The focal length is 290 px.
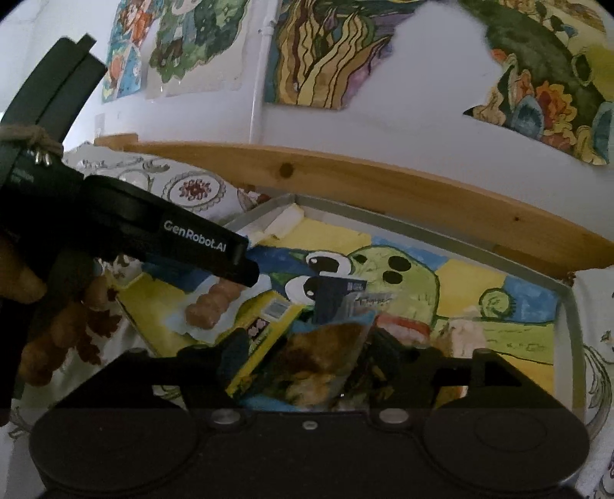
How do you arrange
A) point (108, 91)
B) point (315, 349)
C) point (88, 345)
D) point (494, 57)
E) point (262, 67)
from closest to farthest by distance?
1. point (315, 349)
2. point (88, 345)
3. point (494, 57)
4. point (262, 67)
5. point (108, 91)

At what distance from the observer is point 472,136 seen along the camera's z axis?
30.0 centimetres

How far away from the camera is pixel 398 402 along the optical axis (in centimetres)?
6.1

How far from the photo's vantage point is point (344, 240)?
32.0 cm

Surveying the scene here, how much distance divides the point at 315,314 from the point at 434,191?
0.189 m

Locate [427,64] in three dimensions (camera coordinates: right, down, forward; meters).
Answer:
(0.153, -0.261, 0.284)

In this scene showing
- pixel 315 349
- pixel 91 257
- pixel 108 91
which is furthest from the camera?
pixel 108 91

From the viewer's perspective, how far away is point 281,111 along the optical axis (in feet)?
1.265

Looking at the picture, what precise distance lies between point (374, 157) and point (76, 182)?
350 mm

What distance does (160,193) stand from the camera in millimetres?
291

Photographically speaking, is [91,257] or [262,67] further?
[262,67]

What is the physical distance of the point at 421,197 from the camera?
29.6 cm

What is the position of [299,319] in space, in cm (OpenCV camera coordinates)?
(-0.9, 4.2, 21.9)

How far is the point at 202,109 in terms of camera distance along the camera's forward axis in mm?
431

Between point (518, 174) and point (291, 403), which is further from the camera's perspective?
point (518, 174)

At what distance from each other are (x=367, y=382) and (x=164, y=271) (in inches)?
7.60

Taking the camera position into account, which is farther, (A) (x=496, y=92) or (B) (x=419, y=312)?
(A) (x=496, y=92)

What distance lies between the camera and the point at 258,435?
0.160 feet

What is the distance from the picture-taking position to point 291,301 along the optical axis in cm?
23.9

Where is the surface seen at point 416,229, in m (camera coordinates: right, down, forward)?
(0.114, -0.038, 0.292)

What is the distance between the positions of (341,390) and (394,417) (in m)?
0.091

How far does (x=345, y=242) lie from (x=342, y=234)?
0.014 m

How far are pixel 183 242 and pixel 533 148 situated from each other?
0.405 m
